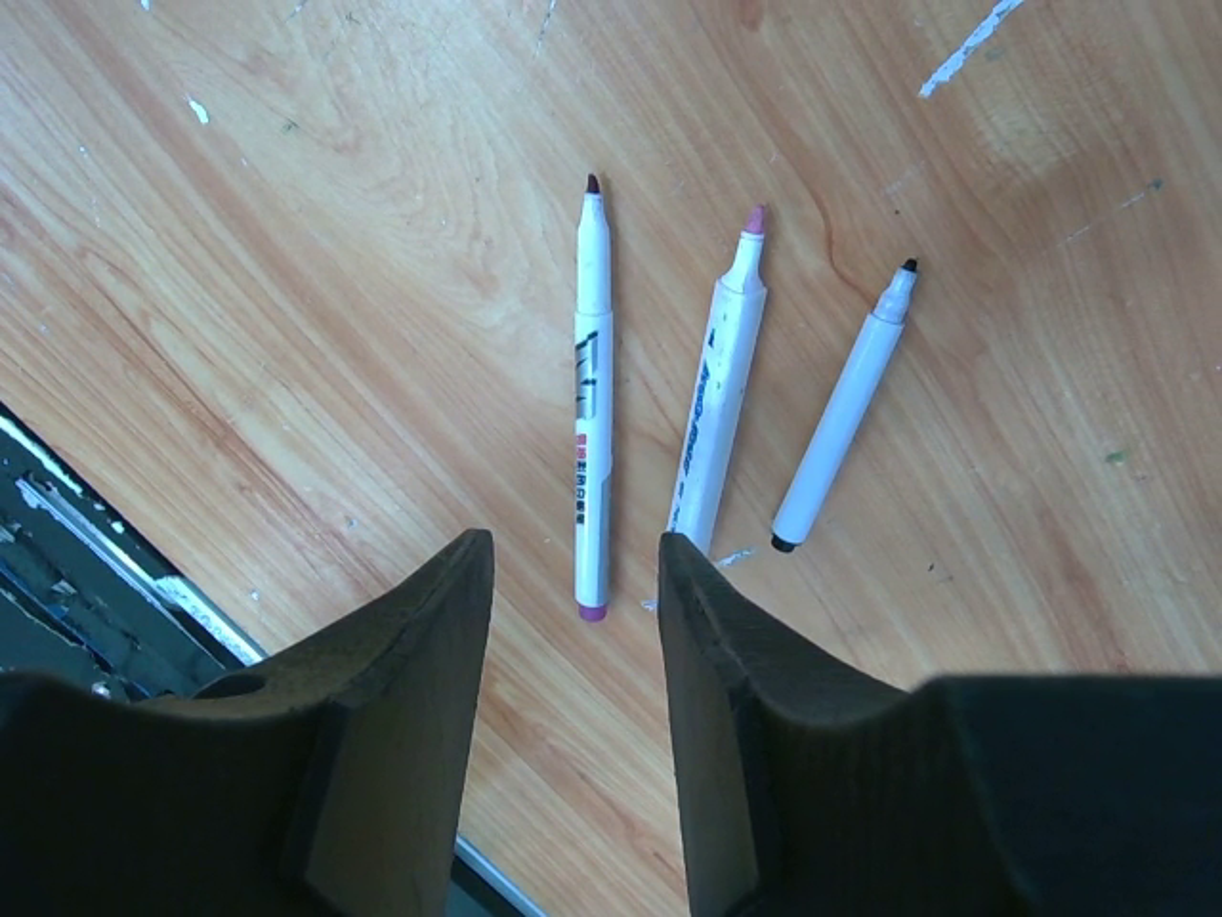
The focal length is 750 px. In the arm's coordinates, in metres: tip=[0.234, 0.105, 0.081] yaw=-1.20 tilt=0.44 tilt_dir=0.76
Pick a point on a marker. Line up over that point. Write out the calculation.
Marker: at (863, 371)
Going straight down, the gripper lands at: (625, 415)
Offset right in the picture ≈ 0.061 m
Offset up in the picture ≈ 0.020 m
Picture right, in the arm's axes = (cos(yaw), sin(yaw)) = (cos(-1.20), sin(-1.20)) = (0.362, -0.932)
Picture up, in the arm's axes = (-sin(yaw), cos(yaw)) = (0.932, 0.362)
Move = offset right × picture right + offset up × picture up = 0.061 × (0.362, -0.932) + 0.020 × (0.932, 0.362) = (0.041, -0.050) m
New position = tip + move = (0.234, 0.105) + (0.041, -0.050) = (0.275, 0.055) m
Length of the move = √(0.041² + (-0.050)²) = 0.065 m
Already lined up (within 0.02 m)? 0.065 ≥ 0.02, so no
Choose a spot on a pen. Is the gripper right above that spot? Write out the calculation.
Pen: at (592, 325)
Going straight down, the gripper lands at: (625, 415)
Offset right in the picture ≈ -0.007 m
Offset up in the picture ≈ 0.029 m
Picture right, in the arm's axes = (cos(yaw), sin(yaw)) = (cos(-1.20), sin(-1.20)) = (0.362, -0.932)
Picture up, in the arm's axes = (-sin(yaw), cos(yaw)) = (0.932, 0.362)
Move = offset right × picture right + offset up × picture up = -0.007 × (0.362, -0.932) + 0.029 × (0.932, 0.362) = (0.024, 0.017) m
New position = tip + move = (0.234, 0.105) + (0.024, 0.017) = (0.258, 0.122) m
Length of the move = √(0.024² + 0.017²) = 0.029 m
Lined up (within 0.02 m)? 0.029 ≥ 0.02, so no
